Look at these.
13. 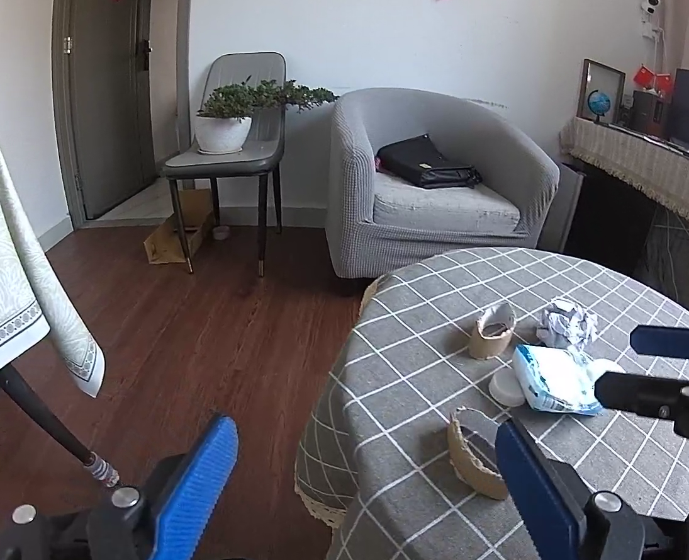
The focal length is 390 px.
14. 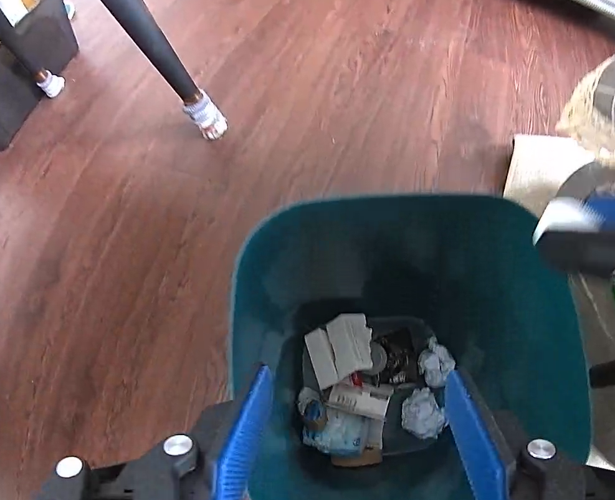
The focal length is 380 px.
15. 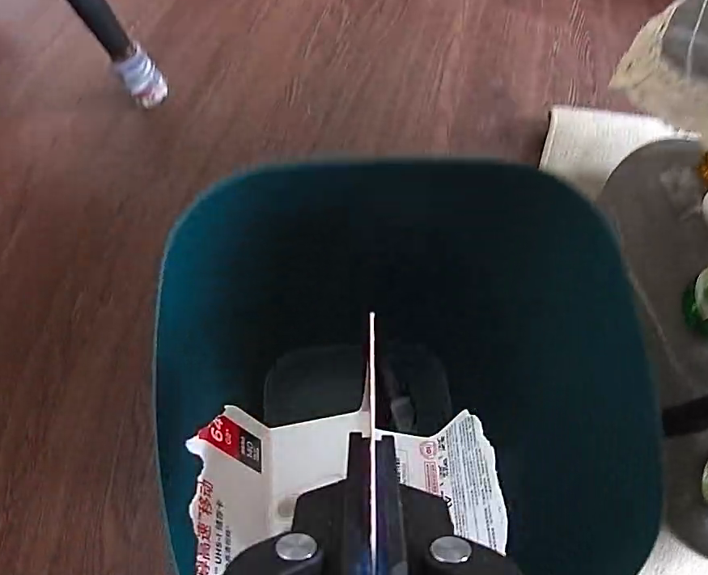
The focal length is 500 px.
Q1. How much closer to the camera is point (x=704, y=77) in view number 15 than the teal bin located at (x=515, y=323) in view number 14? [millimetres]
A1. 91 millimeters

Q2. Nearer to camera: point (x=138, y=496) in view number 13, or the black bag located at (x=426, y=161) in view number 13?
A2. point (x=138, y=496) in view number 13

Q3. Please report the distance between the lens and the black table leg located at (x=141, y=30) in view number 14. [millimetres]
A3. roughly 406 millimeters

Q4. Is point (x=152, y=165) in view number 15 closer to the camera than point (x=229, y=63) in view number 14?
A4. yes

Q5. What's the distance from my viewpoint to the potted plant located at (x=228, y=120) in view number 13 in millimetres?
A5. roughly 1260 millimeters

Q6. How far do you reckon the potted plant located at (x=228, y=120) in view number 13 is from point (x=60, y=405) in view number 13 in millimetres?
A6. roughly 1070 millimeters

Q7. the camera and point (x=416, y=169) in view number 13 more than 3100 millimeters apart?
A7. no

